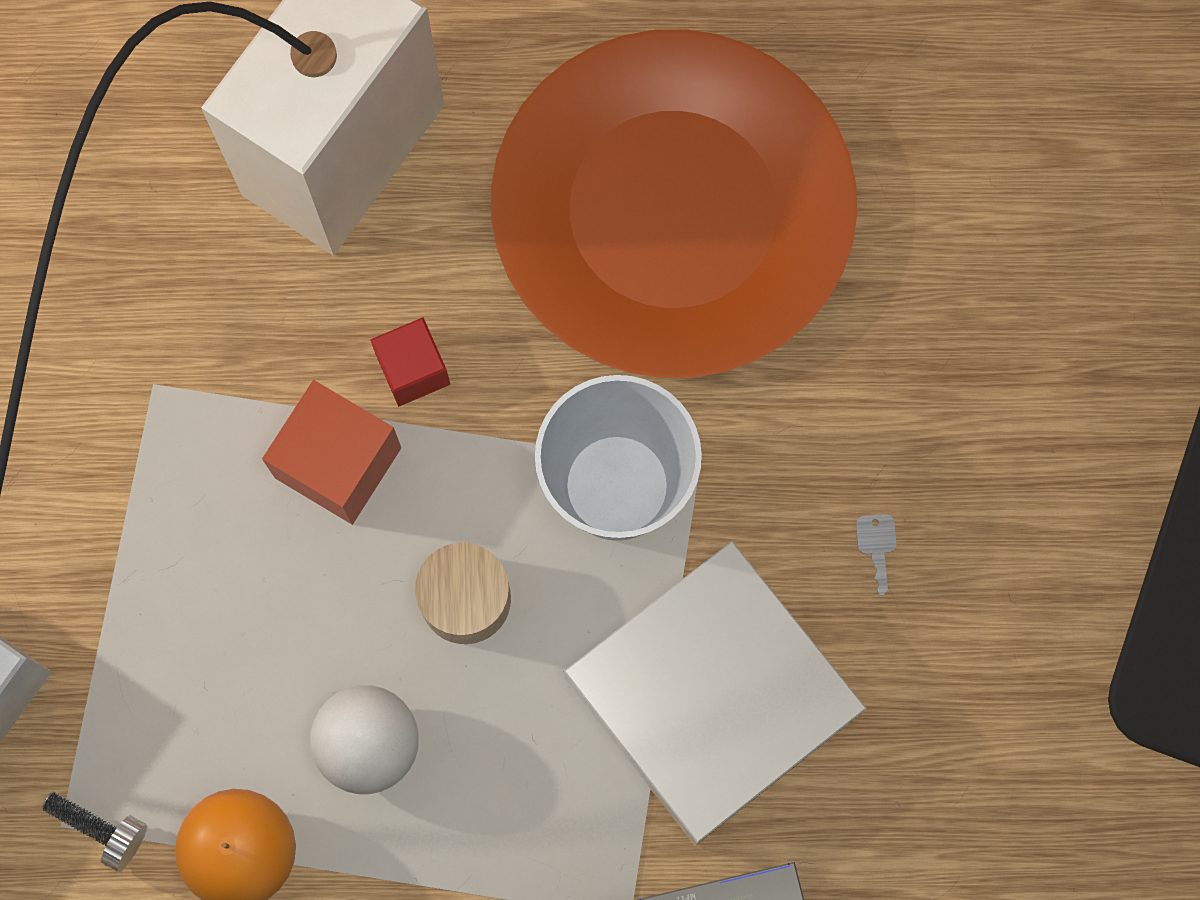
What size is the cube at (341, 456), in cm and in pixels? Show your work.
Real size ≈ 6.2 cm
Edges: (285, 423), (380, 480)
Size in pixels = √((380 - 285)² + (480 - 423)²) = 111 px
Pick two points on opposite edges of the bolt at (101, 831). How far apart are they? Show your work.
Real size ≈ 5.6 cm
Edges: (45, 799), (136, 851)
Size in pixels = √((136 - 45)² + (851 - 799)²) = 105 px
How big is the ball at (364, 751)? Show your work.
Real size ≈ 5.5 cm
Edges: (364, 685), (364, 793)
Size in pixels = 793 - 685 = 108 px
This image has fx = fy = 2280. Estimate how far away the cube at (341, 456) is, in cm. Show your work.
Distance = focal length · real size / size in pixels = 2280 · 6.2 / 111 = 127.4 cm
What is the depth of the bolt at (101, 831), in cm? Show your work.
Distance = focal length · real size / size in pixels = 2280 · 5.6 / 105 = 121.6 cm
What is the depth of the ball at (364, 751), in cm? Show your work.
Distance = focal length · real size / size in pixels = 2280 · 5.5 / 108 = 116.1 cm
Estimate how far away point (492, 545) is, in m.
1.244
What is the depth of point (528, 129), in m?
1.282
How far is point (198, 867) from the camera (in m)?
1.155
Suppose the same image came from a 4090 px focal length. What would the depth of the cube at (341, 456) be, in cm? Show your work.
Distance = focal length · real size / size in pixels = 4090 · 6.2 / 111 = 228.5 cm
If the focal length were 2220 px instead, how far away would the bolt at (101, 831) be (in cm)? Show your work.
Distance = focal length · real size / size in pixels = 2220 · 5.6 / 105 = 118.4 cm
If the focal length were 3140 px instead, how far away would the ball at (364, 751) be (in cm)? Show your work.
Distance = focal length · real size / size in pixels = 3140 · 5.5 / 108 = 159.9 cm
